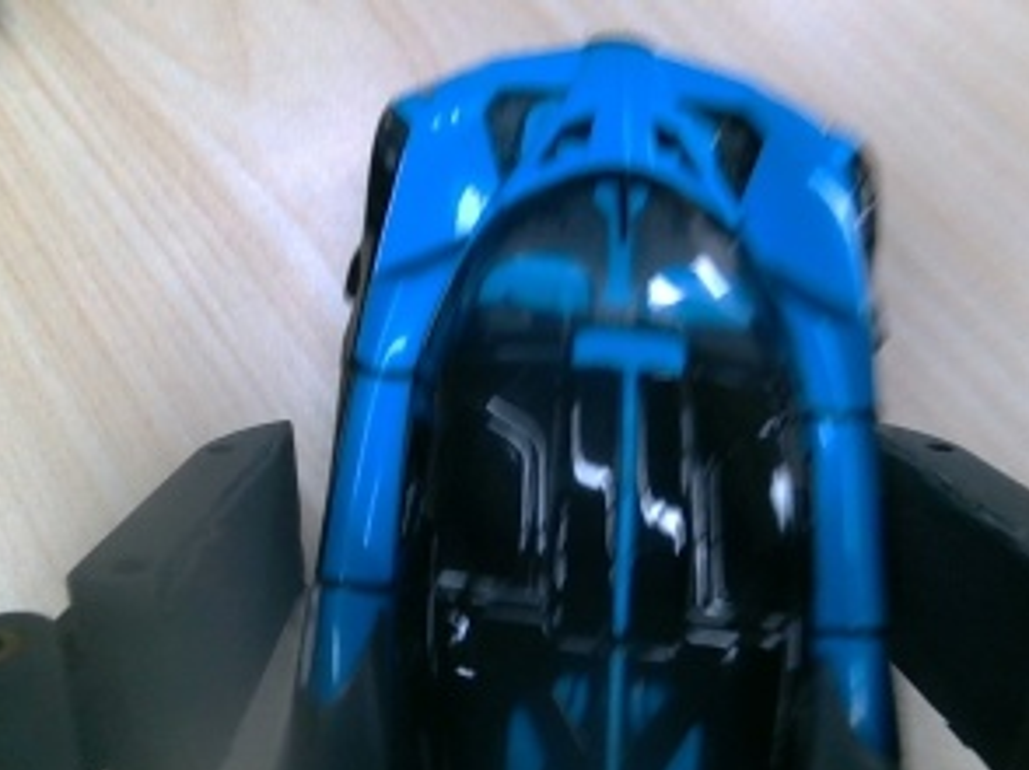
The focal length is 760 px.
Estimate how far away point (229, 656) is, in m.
0.072
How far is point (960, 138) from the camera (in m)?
0.132
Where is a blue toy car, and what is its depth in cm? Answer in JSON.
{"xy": [600, 218], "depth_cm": 8.0}
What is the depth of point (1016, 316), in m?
0.120
